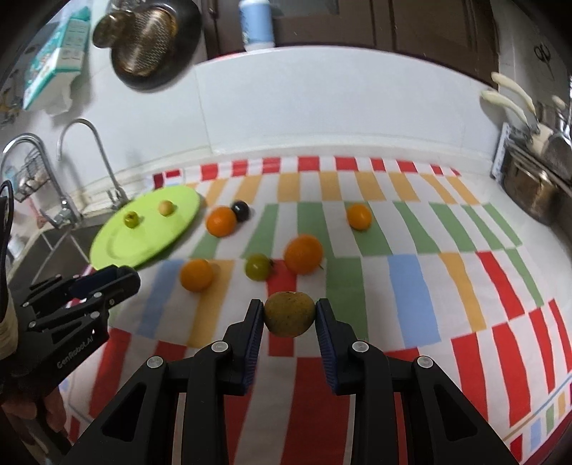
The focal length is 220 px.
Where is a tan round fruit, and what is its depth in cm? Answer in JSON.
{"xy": [289, 312], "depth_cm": 10.8}
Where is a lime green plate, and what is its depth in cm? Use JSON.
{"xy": [118, 244], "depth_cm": 29.0}
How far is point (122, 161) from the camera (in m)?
0.425
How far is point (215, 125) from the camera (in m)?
0.387
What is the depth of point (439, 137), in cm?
37.1
